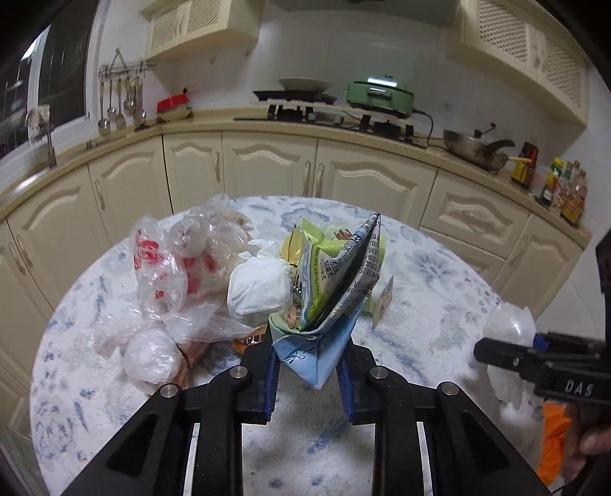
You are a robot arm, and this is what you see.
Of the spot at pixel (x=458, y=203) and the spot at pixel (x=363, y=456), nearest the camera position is the spot at pixel (x=363, y=456).
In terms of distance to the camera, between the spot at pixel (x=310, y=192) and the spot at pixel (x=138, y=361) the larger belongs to the spot at pixel (x=310, y=192).
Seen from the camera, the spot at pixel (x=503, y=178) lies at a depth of 666 mm.
